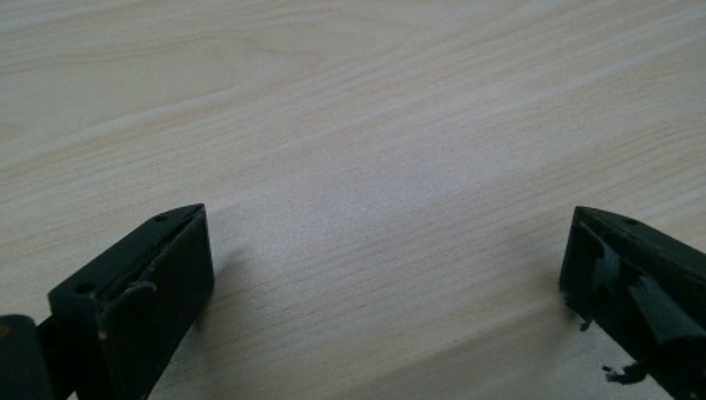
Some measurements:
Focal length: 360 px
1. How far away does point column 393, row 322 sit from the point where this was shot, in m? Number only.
0.101
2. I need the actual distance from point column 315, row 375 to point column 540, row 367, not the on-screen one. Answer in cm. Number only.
6.0
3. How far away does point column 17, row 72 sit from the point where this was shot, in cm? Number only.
14.0
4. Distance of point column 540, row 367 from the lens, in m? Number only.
0.096
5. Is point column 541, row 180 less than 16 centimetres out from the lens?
yes
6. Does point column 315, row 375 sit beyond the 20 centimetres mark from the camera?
no
